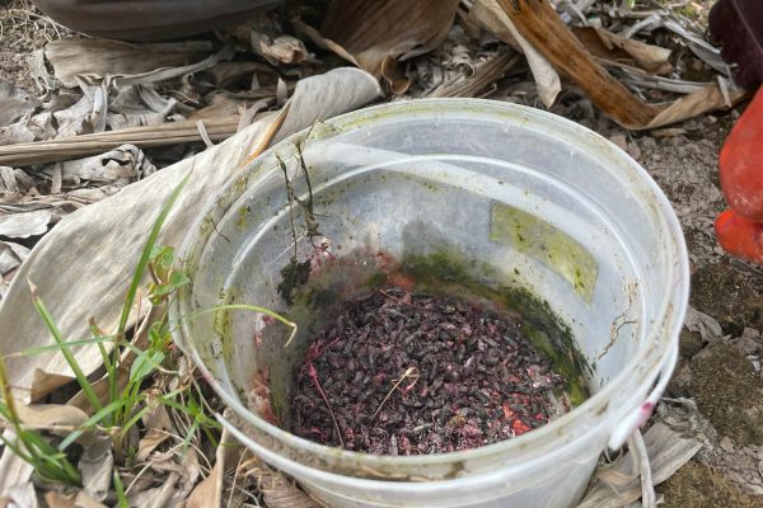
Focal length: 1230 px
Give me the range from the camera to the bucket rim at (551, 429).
About 591 millimeters.
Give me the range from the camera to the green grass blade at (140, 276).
About 661 millimeters.
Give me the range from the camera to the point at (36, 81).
About 920 millimeters.
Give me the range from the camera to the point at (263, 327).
About 751 millimeters.
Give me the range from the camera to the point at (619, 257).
About 710 millimeters.
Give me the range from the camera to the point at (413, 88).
About 902 millimeters.
